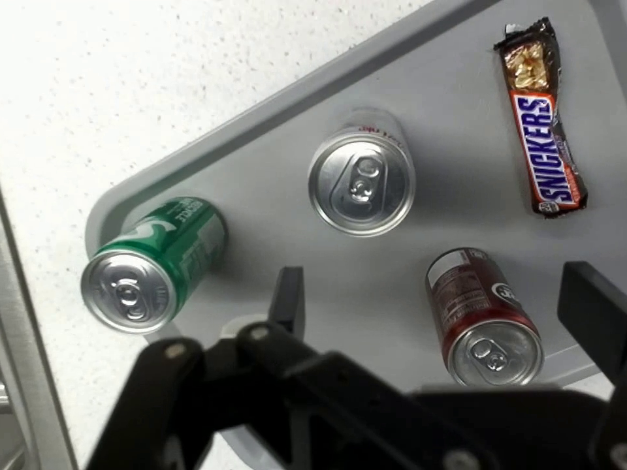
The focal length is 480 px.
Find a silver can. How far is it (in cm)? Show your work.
Position in the image: (362, 180)
Opposite edges: (328, 139), (406, 215)
Apparent span = sqrt((406 - 328)^2 + (215 - 139)^2) = 109 px
Real span: about 5.5 cm
Depth = focal length * real span / apparent span = 480 * 5.5 / 109 = 24.2 cm
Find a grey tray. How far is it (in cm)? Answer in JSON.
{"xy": [420, 72], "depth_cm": 31.9}
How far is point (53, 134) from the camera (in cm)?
34.6
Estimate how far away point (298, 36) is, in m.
0.315
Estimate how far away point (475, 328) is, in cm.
26.5
